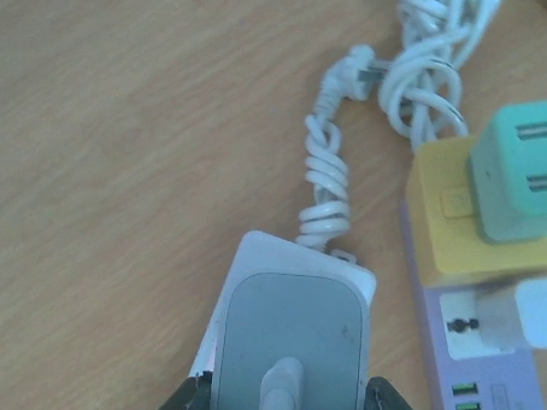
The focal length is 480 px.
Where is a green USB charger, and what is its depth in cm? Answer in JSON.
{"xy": [528, 169], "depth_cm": 15.2}
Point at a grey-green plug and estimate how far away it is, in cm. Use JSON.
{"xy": [287, 387], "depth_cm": 7.9}
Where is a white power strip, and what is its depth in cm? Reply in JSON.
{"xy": [305, 257], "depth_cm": 25.8}
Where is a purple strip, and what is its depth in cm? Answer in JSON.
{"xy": [492, 399], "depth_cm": 23.5}
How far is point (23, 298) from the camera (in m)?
0.30
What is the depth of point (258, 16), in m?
0.33
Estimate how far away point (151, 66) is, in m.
0.33
